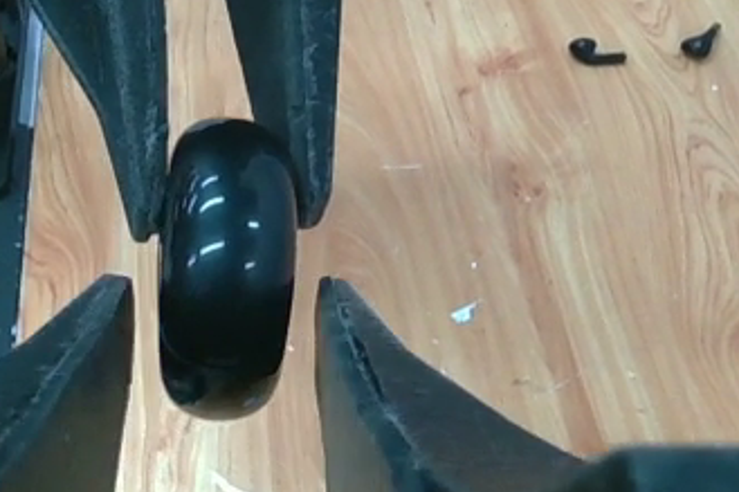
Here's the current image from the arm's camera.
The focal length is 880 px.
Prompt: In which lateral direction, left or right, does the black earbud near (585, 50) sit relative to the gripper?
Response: right

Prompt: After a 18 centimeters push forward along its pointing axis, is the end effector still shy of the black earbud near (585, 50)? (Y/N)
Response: Y

